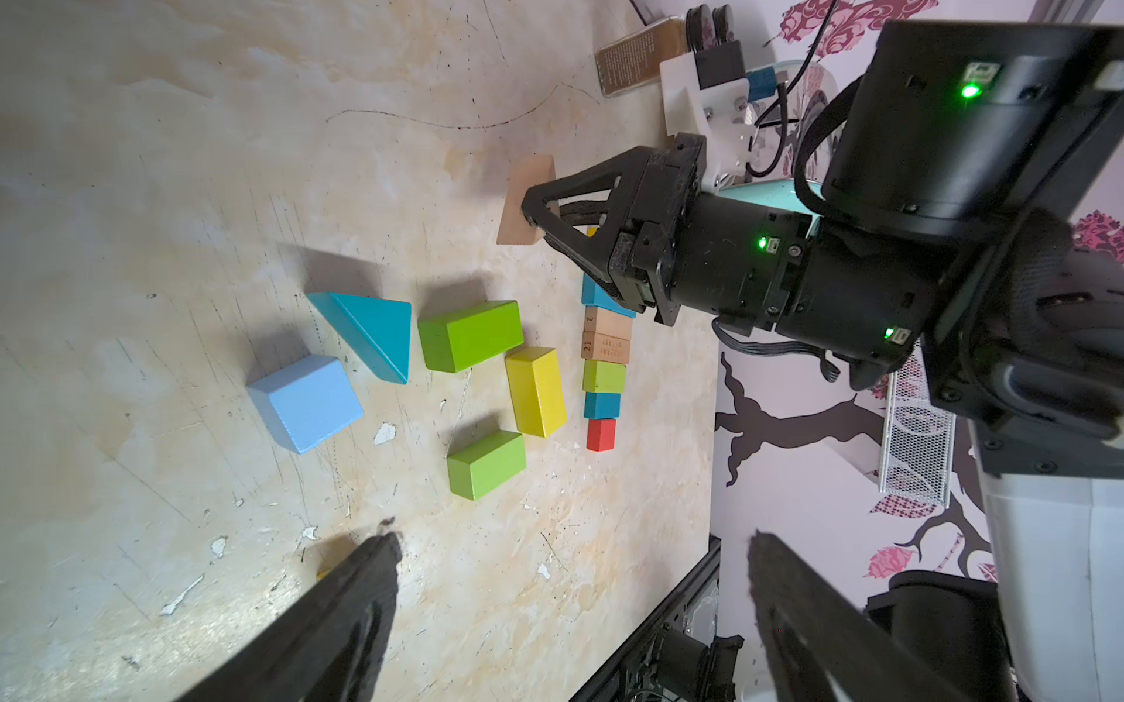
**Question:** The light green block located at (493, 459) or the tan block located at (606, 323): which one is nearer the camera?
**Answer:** The light green block.

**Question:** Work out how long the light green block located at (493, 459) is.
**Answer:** Approx. 2.2 in.

